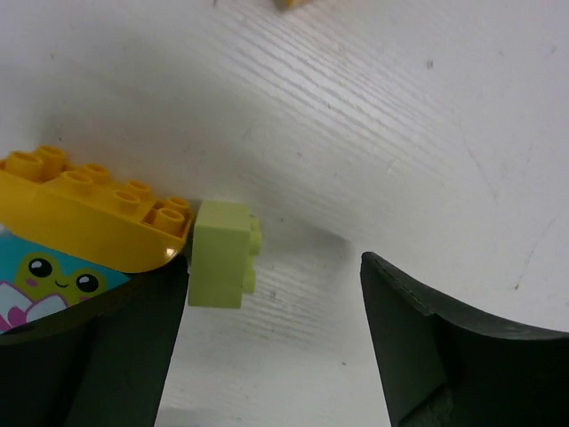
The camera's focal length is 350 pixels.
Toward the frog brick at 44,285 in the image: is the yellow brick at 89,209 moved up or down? Down
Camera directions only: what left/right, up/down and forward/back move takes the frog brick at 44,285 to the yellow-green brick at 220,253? 5.7 cm right / 1.0 cm up / 0.7 cm forward
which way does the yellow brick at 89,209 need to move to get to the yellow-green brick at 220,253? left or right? Right
